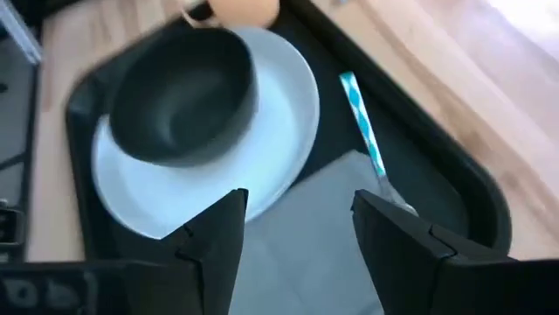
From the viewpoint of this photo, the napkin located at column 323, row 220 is 25.1 cm away.
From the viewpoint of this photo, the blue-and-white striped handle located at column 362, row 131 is 27.1 cm away.
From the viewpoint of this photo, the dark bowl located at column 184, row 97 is 31.6 cm away.
